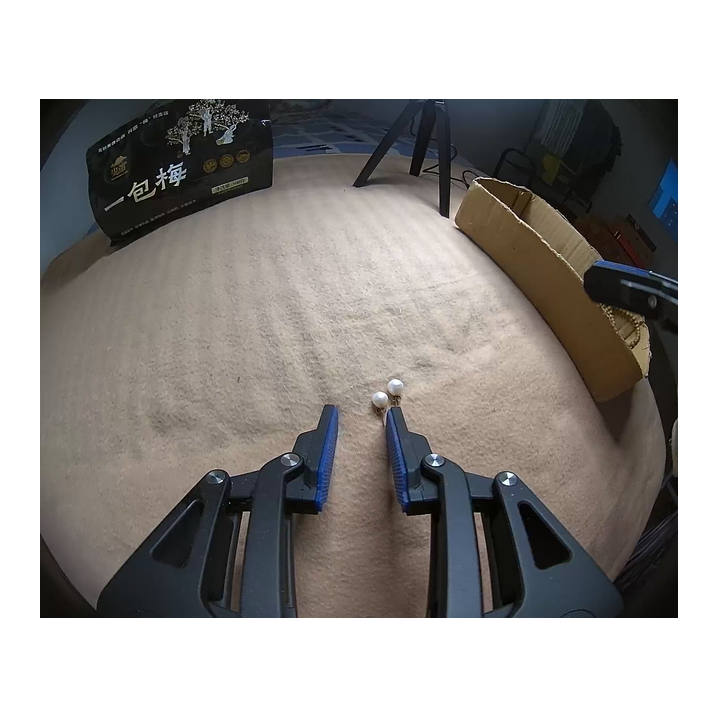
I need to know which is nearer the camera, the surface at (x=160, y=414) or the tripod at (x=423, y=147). surface at (x=160, y=414)
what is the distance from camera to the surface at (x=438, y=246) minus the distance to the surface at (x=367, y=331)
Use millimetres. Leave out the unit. 59
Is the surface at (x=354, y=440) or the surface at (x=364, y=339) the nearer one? surface at (x=354, y=440)
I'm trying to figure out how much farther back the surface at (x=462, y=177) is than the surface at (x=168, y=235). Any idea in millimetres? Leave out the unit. 157
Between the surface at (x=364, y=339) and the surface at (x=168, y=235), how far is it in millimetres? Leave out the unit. 245
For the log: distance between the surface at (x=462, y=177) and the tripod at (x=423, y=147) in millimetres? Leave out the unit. 127
